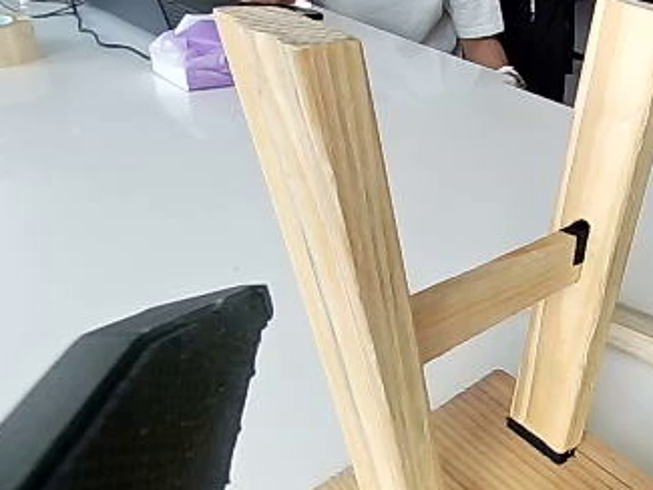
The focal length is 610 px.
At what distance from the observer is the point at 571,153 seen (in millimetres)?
254

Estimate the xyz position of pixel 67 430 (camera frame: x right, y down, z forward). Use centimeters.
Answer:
(-2.3, 1.7, 6.3)

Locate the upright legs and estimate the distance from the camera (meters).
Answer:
(338, 280), 0.175 meters

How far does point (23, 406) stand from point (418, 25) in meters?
1.27

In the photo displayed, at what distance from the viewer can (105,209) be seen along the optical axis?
549mm

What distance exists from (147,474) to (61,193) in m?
0.54

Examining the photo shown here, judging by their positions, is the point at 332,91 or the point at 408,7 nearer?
the point at 332,91

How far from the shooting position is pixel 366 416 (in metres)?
0.21

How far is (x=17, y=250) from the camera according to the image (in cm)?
49.8

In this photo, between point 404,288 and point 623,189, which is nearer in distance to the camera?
point 404,288

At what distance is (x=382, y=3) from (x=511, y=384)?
104.2 cm

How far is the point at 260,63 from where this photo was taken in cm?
15.4

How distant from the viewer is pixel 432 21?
122.7 centimetres

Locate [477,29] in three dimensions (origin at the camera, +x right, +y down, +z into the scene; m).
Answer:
(0.304, -0.439, 1.208)

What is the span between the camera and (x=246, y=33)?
6.01 inches

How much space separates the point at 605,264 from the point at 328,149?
15.4cm

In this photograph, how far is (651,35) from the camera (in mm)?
215

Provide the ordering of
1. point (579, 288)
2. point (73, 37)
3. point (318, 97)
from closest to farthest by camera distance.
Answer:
point (318, 97) → point (579, 288) → point (73, 37)
